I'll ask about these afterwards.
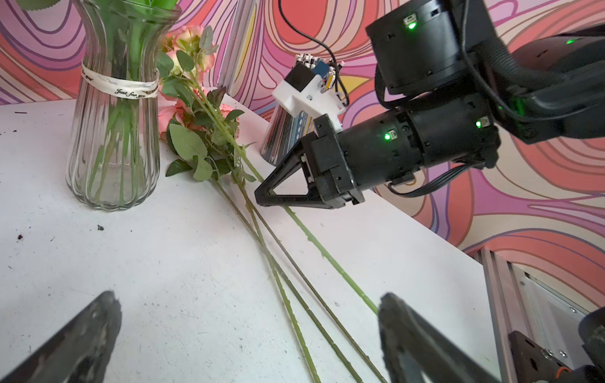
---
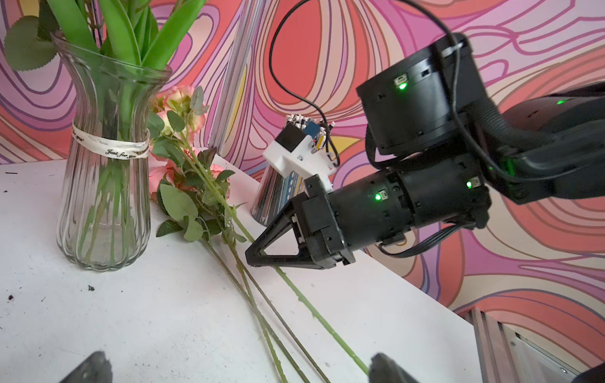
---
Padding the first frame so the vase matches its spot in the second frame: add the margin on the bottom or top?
top
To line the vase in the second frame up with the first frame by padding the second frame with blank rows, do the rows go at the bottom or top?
bottom
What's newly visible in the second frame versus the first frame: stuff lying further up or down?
up
